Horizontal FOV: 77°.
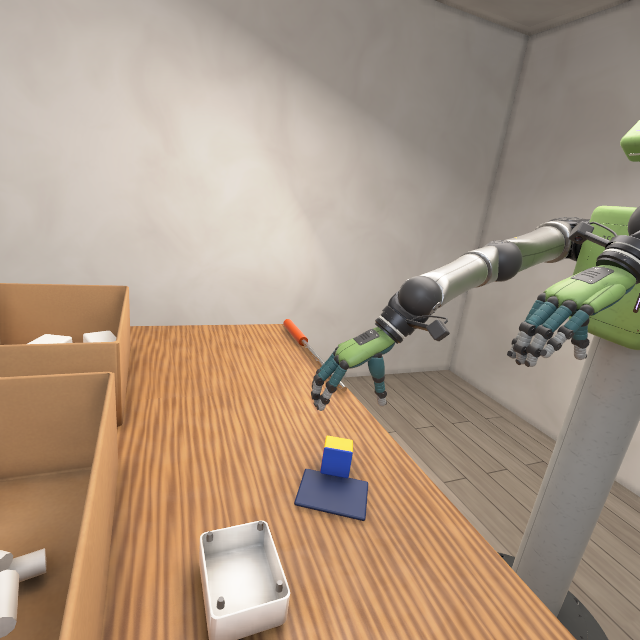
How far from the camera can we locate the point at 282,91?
2.155 meters

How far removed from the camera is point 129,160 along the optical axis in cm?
199.6

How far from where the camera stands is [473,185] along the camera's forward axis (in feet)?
9.244

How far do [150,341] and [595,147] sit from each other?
2.505 m

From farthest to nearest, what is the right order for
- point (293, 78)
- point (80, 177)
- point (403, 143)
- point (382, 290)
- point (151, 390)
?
1. point (382, 290)
2. point (403, 143)
3. point (293, 78)
4. point (80, 177)
5. point (151, 390)

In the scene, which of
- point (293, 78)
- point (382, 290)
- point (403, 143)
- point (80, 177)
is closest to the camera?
point (80, 177)

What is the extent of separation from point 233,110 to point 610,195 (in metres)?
2.070

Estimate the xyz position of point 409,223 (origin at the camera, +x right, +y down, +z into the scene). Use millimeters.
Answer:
(612, -660, 2724)

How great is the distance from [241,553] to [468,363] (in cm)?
282.3

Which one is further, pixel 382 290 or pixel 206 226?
pixel 382 290

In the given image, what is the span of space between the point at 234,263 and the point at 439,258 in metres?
1.493

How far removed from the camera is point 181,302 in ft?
7.622

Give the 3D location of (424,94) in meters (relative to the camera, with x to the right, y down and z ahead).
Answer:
(0.646, -1.394, 2.461)

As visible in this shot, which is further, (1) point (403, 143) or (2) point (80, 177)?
(1) point (403, 143)

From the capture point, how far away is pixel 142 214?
82.57 inches

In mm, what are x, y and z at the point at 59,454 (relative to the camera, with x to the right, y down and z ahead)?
(-459, 237, 702)

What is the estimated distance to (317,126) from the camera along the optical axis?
2284mm

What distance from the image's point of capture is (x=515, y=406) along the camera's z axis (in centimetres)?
272.4

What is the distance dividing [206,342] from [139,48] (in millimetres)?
1505

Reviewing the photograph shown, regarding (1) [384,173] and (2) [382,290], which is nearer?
(1) [384,173]

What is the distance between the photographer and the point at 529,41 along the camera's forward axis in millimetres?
2596

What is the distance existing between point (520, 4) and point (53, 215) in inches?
108.01

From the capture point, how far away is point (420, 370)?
3.213 metres
